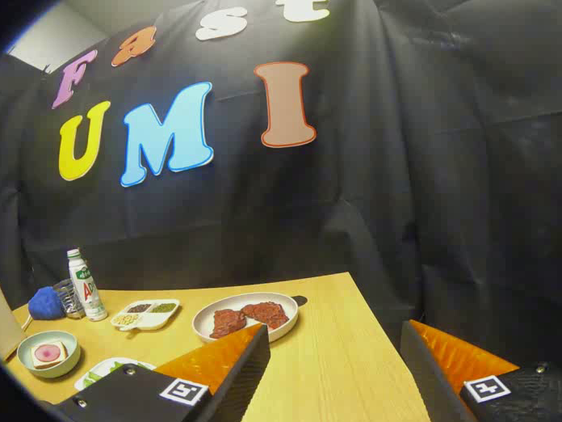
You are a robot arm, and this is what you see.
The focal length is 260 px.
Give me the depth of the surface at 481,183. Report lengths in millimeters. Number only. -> 485
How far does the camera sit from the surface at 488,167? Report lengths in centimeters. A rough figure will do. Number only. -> 46
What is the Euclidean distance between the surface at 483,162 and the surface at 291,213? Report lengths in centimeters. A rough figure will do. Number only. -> 51
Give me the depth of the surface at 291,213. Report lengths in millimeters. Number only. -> 706
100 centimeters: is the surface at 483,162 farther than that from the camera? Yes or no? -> No.
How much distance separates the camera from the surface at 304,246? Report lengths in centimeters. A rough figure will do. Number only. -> 70
